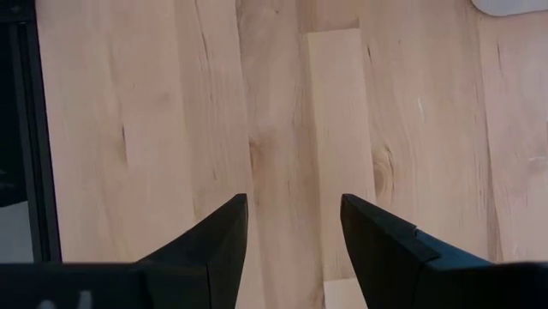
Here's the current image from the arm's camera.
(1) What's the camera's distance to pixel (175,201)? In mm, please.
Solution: ~209 millimetres.
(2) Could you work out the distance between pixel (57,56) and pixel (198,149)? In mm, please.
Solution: ~126 millimetres.
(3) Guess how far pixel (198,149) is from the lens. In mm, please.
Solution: ~209 millimetres.
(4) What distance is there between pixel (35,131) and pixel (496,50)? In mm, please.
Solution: ~357 millimetres.
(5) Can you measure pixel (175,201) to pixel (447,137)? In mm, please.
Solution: ~214 millimetres.
